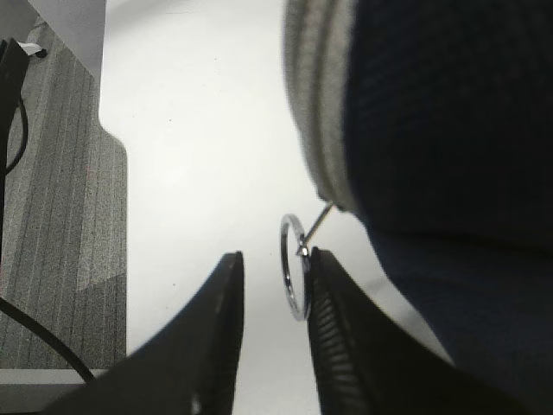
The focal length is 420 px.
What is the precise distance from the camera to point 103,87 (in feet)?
1.16

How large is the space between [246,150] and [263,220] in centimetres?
5.4

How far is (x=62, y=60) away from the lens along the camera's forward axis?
211.0 centimetres

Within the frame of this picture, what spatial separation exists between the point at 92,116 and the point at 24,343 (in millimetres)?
911

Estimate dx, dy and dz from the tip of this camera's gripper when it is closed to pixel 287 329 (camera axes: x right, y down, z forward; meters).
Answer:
(0.005, 0.033, 0.058)

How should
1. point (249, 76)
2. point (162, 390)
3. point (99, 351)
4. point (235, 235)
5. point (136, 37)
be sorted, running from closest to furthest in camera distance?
point (162, 390) → point (235, 235) → point (249, 76) → point (136, 37) → point (99, 351)

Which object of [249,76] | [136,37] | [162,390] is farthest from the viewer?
[136,37]

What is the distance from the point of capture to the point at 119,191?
1374mm

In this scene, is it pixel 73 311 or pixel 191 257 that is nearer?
pixel 191 257

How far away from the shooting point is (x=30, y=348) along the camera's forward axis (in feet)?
3.62

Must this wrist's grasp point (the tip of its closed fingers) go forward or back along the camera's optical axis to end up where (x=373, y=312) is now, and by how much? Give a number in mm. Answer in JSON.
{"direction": "back", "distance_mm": 36}

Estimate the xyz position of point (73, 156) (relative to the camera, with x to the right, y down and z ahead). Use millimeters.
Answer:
(-754, -127, 1572)

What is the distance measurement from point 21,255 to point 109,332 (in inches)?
19.43

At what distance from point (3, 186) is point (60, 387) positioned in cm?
32.1

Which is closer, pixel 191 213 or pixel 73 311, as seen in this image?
pixel 191 213

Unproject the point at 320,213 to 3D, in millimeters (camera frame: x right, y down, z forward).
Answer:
(20, 11, 207)

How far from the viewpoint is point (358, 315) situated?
8.4cm

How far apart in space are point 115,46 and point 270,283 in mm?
301

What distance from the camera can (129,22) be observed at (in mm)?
412

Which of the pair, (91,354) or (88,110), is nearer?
(91,354)

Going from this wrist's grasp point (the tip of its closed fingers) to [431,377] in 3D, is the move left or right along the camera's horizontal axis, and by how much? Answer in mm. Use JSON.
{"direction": "right", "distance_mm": 24}

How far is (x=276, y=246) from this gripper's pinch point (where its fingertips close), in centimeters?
8.4

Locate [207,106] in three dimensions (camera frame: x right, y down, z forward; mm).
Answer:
(-48, -58, 290)

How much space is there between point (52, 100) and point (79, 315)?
1167mm

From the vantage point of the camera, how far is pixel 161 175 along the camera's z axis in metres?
0.26

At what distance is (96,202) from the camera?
1377mm

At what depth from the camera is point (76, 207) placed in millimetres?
1394
